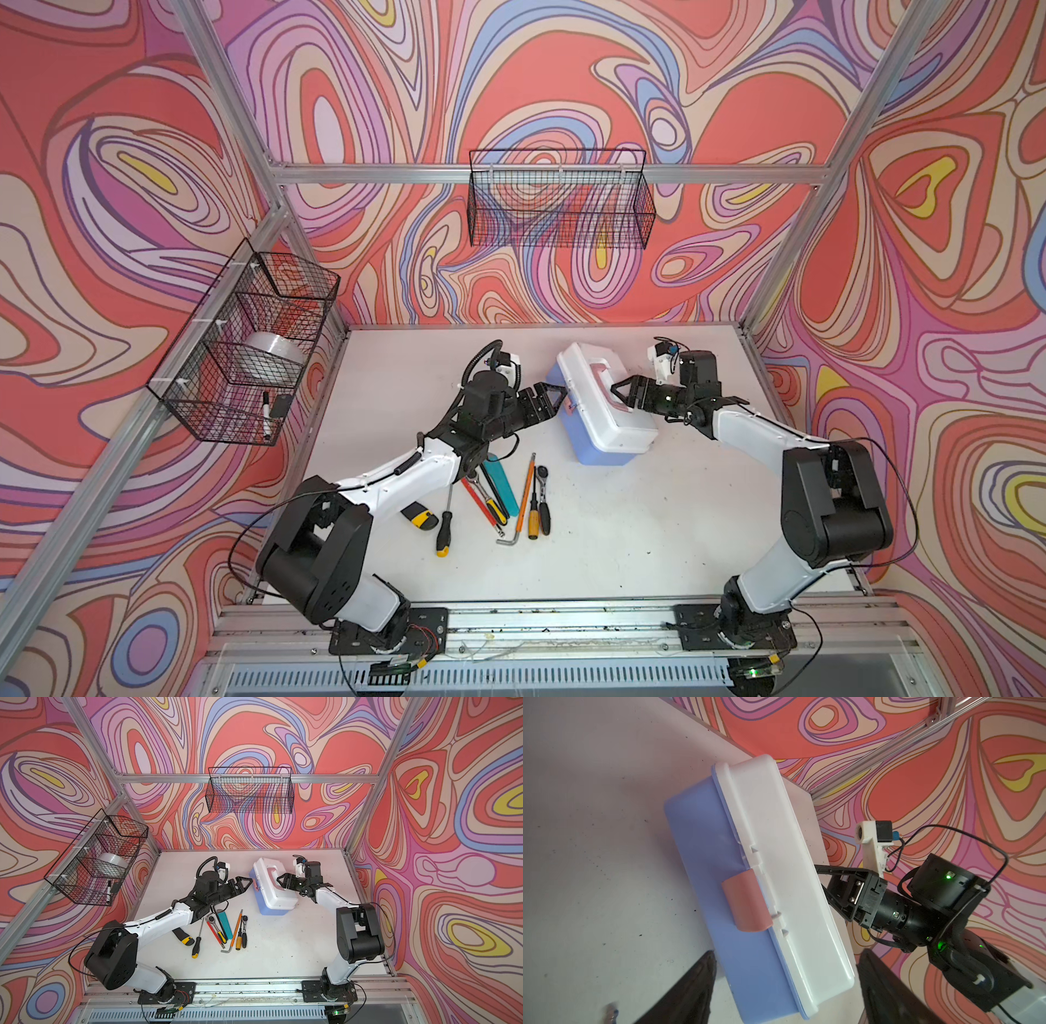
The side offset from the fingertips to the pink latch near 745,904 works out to 3 cm left.
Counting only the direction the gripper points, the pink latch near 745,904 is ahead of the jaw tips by 6 cm.
